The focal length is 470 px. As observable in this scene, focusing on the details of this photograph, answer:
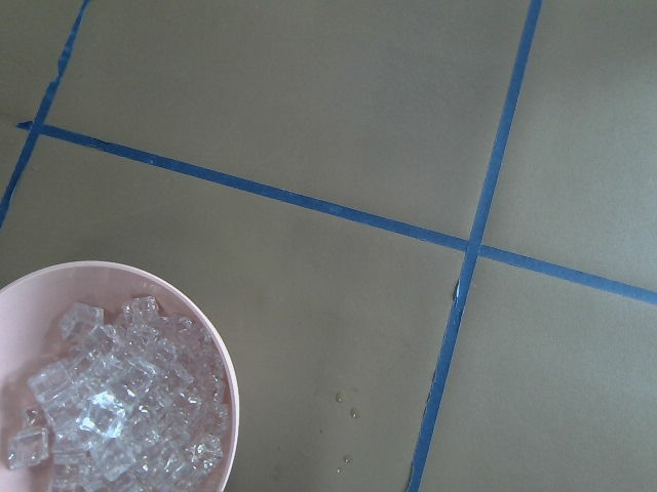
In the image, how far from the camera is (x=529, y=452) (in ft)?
1.226

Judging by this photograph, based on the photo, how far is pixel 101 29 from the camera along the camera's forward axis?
1.453 feet

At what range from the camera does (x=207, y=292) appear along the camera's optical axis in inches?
15.81

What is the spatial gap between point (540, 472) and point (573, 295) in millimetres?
142

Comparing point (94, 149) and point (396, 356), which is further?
point (94, 149)

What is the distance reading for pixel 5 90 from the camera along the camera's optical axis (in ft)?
1.431

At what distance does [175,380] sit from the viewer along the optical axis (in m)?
0.353

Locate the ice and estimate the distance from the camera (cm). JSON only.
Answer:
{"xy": [113, 400], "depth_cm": 33.8}

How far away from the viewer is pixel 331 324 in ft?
1.292

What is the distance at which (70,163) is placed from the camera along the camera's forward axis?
1.388 ft

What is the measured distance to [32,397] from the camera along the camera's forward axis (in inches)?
13.93

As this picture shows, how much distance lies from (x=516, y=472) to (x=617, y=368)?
11.6 centimetres

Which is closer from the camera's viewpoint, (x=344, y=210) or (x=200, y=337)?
(x=200, y=337)

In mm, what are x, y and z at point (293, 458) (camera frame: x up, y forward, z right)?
(-171, 378, -29)

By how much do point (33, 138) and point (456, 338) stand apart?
41.1 centimetres

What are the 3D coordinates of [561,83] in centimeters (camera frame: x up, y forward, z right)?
(14.3, 42.0, 20.5)

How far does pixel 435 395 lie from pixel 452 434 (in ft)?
0.106

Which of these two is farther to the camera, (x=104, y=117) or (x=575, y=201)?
(x=104, y=117)
